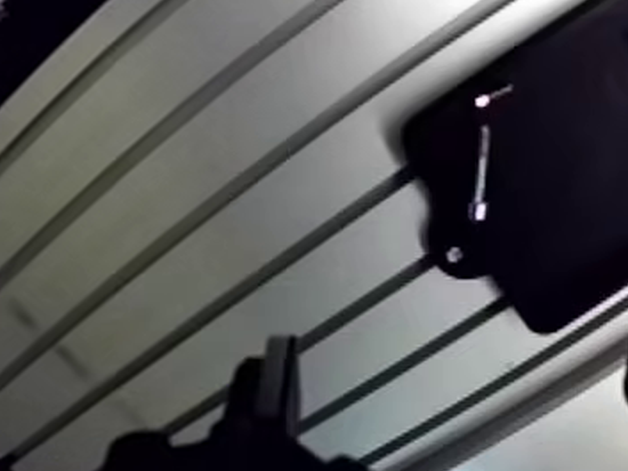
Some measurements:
[request] Identify whichever of the point at <0, 386> and the long thin bolt at <484, 150> lies farther from the camera.
[reply] The point at <0, 386> is more distant.
[request] Now determine: the point at <479, 13> or the point at <550, 377>, which is farther from the camera?
[reply] The farther one is the point at <550, 377>.
[request] Estimate depth: the point at <95, 260>. Answer in millimeters. Roughly is fine.
[reply] Depth: 391 mm.
[request] How far does the point at <244, 283> lie from the point of view of this shot, in millimeters? Roughly is fine.
[reply] About 403 mm.
[request] Tell me the distance between the camera and the point at <155, 183>. Answer in millimeters. Roughly is fine.
[reply] 372 mm, roughly.
[request] If I'm looking through this camera, how far away is the point at <515, 205>, in millimeters? Roughly is fine.
[reply] 365 mm or so.
[request] distance between the point at <550, 377> and the long thin bolt at <484, 150>, in millimeters? Roughly is fine.
[reply] It's about 166 mm.
